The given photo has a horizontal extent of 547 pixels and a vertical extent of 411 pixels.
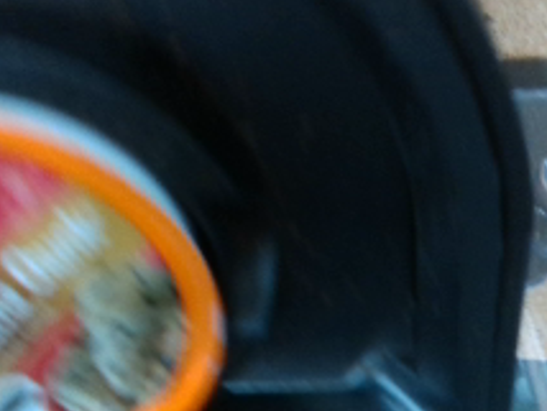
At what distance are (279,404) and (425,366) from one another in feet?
0.076

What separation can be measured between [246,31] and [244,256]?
0.028m

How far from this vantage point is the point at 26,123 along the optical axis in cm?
7.8

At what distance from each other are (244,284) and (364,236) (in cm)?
1.6

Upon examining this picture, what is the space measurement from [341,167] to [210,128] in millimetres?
16

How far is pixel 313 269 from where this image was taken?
10.3cm

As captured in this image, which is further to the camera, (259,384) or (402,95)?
(259,384)

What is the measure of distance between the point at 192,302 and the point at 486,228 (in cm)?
3.4

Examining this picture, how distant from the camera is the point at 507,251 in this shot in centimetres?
8.7

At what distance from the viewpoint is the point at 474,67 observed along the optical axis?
74mm

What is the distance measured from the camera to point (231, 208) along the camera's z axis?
89 millimetres

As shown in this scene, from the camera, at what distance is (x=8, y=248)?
8.4 centimetres

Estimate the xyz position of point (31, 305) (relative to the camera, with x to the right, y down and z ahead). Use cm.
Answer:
(-2.7, 1.1, 8.9)

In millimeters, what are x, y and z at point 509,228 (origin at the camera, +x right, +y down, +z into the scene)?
(26, 3, 85)

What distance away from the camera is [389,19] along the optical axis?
0.072 meters

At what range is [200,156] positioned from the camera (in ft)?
0.274

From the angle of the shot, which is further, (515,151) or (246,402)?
(246,402)

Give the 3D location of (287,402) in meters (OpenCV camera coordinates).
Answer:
(0.002, 0.030, 0.116)

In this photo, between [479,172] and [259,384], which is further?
[259,384]

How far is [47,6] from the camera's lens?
0.271ft
